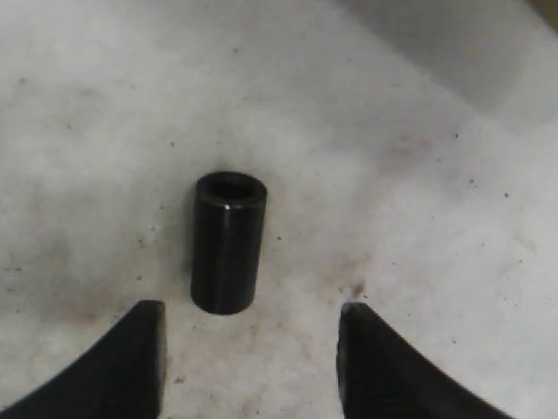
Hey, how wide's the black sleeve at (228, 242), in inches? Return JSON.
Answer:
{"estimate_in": 0.7}
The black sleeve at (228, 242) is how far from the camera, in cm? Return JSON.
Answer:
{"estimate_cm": 11.9}
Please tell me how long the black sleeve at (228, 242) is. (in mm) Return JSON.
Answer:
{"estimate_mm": 39}
